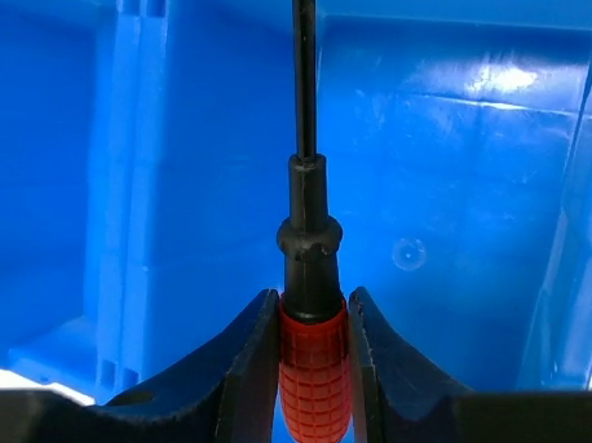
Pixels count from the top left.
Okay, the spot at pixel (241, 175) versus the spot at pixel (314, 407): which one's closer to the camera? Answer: The spot at pixel (314, 407)
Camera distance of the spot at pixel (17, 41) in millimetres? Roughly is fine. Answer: 282 millimetres
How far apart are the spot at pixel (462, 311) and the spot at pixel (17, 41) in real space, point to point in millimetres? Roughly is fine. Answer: 269 millimetres
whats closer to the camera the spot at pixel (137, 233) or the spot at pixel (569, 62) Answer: The spot at pixel (137, 233)
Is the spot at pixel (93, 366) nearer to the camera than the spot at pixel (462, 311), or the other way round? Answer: The spot at pixel (462, 311)
